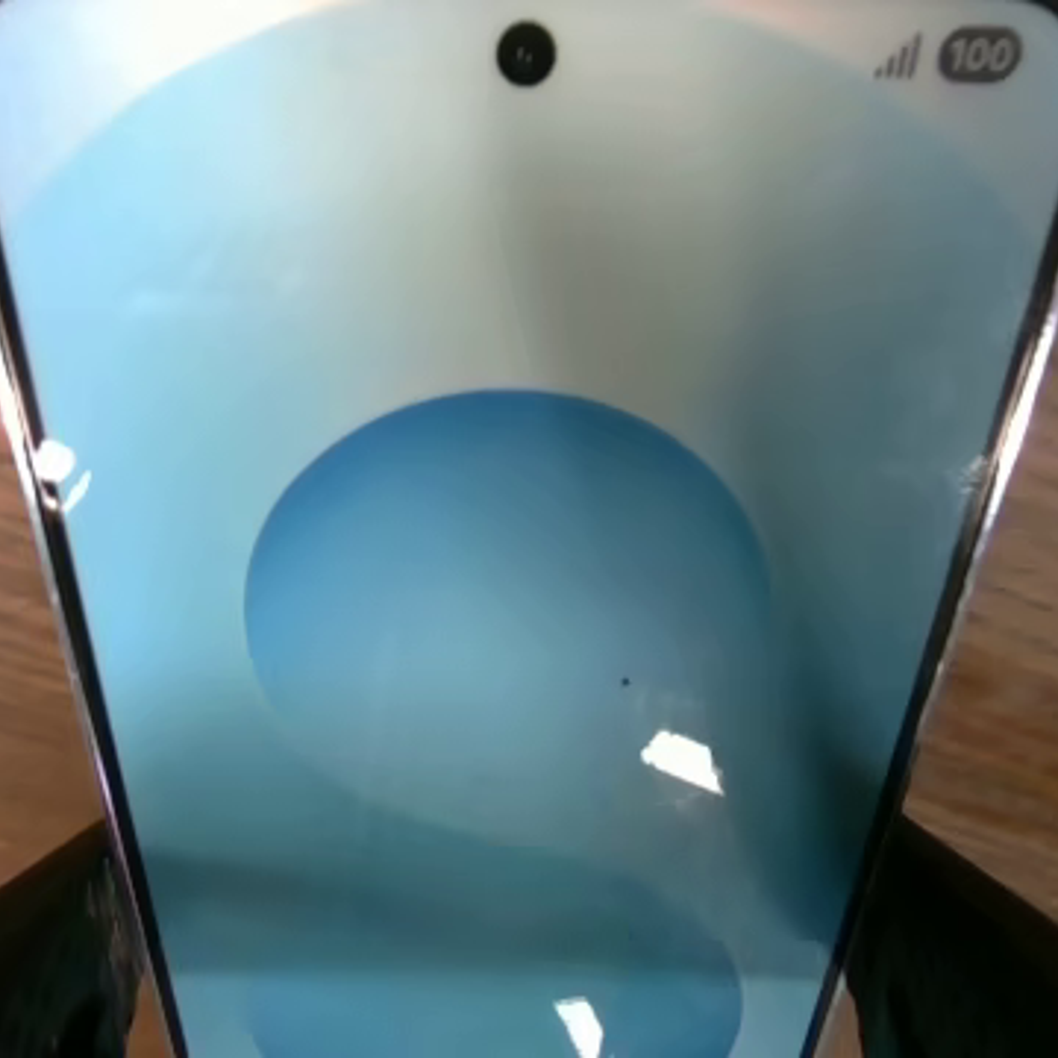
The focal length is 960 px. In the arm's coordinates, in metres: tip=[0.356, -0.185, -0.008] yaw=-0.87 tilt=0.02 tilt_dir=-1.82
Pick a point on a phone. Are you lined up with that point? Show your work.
Phone: pixel (524, 307)
Where the gripper would land: (478, 868)
Gap right in the image ≈ 0.003 m
Gap up in the image ≈ 0.056 m
Image right, in the arm's axes = (cos(yaw), sin(yaw)) = (cos(-0.87), sin(-0.87)) = (0.645, -0.764)
Image up, in the arm's axes = (-sin(yaw), cos(yaw)) = (0.764, 0.645)
Move = gap right × image right + gap up × image up = 0.003 × (0.645, -0.764) + 0.056 × (0.764, 0.645) = (0.045, 0.034) m
Goal = tip + move = (0.356, -0.185) + (0.045, 0.034) = (0.401, -0.151) m
Length of the move = √(0.045² + 0.034²) = 0.056 m
Lined up (within 0.02 m)? 0.056 ≥ 0.02, so no
